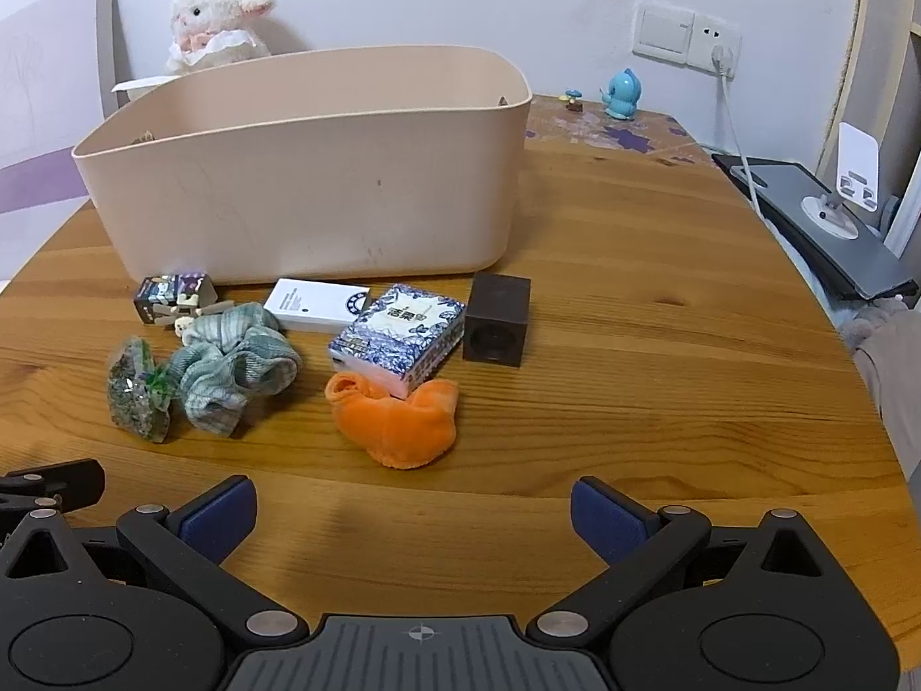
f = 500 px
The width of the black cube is 3.1cm.
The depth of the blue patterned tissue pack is 23.9cm.
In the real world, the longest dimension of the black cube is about 4.8cm.
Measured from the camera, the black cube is 24.2cm away.
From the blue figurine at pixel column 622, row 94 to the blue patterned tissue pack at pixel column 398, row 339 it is 51.6cm.
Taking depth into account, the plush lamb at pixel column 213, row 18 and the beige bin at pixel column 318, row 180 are 45.0cm apart.
